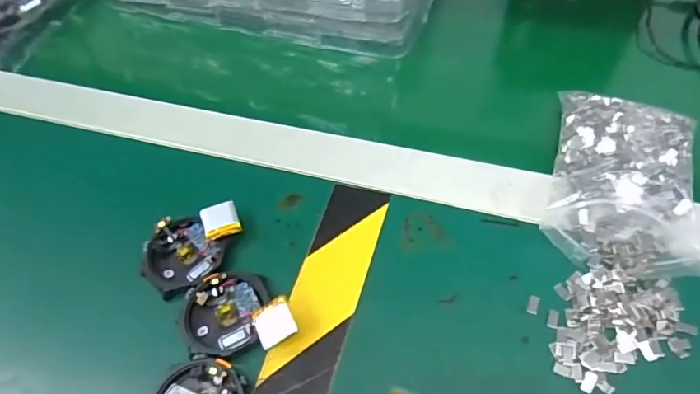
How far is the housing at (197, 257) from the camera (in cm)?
31.3
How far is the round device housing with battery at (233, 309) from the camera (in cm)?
28.6
